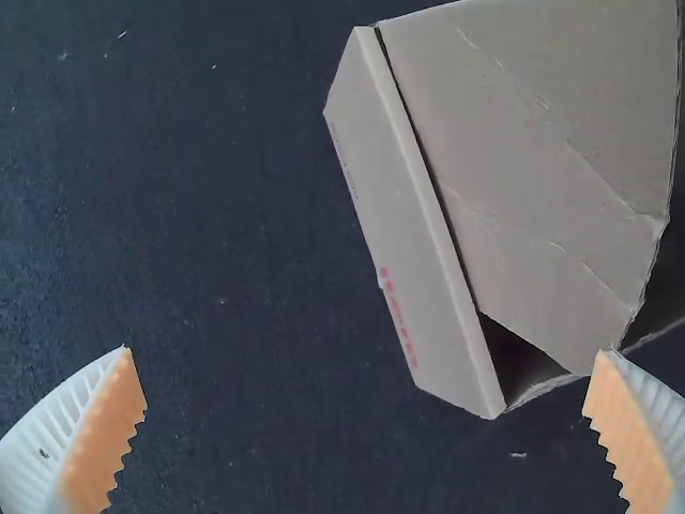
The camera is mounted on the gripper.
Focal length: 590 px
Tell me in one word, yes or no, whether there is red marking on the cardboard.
Yes

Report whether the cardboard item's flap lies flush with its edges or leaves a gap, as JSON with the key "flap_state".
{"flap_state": "leaves a gap"}

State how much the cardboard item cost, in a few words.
Can't tell from the photo.

Distance between the box at 503,214 and the surface at 71,227 please
(Unit: cm)
18.3

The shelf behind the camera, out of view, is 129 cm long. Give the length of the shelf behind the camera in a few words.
129 cm

